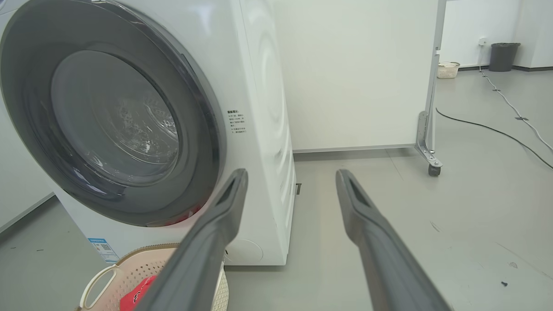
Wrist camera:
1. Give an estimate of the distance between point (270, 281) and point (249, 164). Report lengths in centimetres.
They're about 34.4 cm apart.
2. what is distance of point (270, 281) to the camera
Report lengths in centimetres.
Maybe 58.8 cm.
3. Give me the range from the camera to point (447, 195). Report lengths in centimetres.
It's 65.3 cm away.
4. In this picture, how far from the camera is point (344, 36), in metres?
It's 0.816 m away.
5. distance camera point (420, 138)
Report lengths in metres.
About 0.875 m from the camera.
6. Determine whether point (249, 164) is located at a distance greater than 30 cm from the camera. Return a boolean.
true
